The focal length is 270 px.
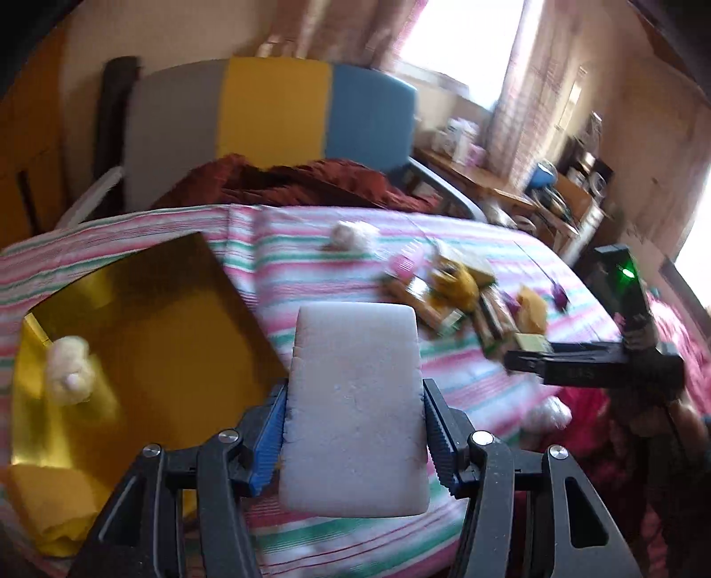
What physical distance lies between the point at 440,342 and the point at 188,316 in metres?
0.289

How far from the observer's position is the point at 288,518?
6.02 inches

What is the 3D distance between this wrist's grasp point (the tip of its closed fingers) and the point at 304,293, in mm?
203

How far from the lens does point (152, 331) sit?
23.1 centimetres

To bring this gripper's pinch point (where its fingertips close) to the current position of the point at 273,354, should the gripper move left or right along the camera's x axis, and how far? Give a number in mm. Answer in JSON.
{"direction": "left", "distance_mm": 60}

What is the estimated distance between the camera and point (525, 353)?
0.212m

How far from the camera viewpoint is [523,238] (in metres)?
0.690

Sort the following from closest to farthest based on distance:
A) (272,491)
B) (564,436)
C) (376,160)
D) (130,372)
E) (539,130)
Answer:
(272,491) → (130,372) → (564,436) → (376,160) → (539,130)

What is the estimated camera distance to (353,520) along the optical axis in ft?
0.524

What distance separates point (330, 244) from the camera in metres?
0.404

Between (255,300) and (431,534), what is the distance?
0.980 ft

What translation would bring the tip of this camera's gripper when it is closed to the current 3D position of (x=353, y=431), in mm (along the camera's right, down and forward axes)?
(0, 12, -33)

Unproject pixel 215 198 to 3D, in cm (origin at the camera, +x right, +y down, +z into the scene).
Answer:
(-29.6, -24.0, 49.2)

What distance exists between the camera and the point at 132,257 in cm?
23.3

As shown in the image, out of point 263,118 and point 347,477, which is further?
point 263,118

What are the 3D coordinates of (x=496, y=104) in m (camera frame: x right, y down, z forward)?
(0.836, -1.207, 1.090)

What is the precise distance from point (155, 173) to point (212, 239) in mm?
699

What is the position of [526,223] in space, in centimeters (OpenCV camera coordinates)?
(80.8, -40.5, 104.3)

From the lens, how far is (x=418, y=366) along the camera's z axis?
115mm

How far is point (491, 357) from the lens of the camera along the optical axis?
1.031ft

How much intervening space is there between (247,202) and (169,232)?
0.636ft

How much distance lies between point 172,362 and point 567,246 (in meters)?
2.446

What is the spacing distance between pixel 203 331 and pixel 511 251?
657 mm

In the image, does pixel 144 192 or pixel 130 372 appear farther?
pixel 144 192

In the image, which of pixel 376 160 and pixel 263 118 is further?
pixel 376 160

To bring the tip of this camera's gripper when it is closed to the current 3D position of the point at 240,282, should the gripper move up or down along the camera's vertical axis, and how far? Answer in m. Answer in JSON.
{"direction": "up", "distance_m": 0.069}

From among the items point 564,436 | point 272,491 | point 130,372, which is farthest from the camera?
point 564,436
